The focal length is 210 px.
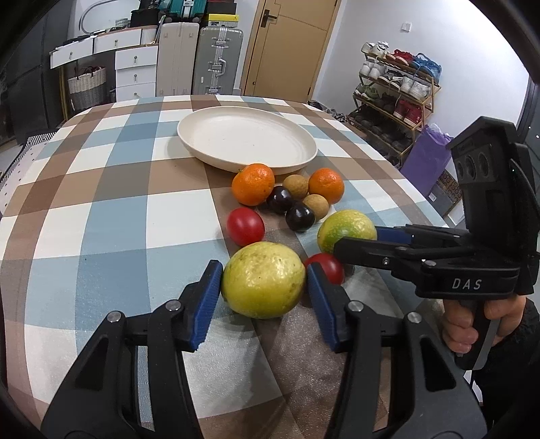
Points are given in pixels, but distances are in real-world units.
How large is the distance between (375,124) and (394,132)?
212 millimetres

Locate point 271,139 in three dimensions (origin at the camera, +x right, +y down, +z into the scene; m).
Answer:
(0.013, -0.132, 0.361)

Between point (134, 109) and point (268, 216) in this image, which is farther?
point (134, 109)

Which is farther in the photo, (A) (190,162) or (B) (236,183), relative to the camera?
(A) (190,162)

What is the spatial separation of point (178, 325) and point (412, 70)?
78.01 inches

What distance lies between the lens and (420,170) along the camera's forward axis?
4.171 feet

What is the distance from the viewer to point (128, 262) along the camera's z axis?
151 mm

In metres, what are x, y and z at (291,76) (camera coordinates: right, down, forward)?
(0.342, -1.756, 2.245)

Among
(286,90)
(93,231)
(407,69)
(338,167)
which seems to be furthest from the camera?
(286,90)

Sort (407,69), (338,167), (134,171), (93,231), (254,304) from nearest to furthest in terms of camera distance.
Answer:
(254,304) → (93,231) → (134,171) → (338,167) → (407,69)

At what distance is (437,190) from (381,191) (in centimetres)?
153.0

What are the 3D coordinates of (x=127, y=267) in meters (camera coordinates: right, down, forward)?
(-0.119, 0.048, 0.147)

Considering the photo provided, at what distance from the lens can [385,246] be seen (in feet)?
0.433

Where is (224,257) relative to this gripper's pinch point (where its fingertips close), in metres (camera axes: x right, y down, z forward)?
(-0.036, 0.005, 0.051)

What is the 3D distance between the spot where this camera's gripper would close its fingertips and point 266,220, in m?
0.099

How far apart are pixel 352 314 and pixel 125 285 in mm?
165

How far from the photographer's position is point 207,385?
0.332ft

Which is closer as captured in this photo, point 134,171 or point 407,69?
point 134,171

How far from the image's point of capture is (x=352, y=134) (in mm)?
537

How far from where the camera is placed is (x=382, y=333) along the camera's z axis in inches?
2.43

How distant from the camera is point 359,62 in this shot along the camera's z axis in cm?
172.1

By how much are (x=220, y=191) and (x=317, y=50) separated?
2825 mm

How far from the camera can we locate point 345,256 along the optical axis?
149 millimetres

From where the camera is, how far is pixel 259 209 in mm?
234

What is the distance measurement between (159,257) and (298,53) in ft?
9.159

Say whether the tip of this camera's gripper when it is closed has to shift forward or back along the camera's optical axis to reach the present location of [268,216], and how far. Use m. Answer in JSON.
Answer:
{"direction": "forward", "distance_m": 0.099}

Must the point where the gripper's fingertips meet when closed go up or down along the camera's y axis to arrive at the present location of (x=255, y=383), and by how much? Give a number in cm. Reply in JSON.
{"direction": "down", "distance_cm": 8.5}
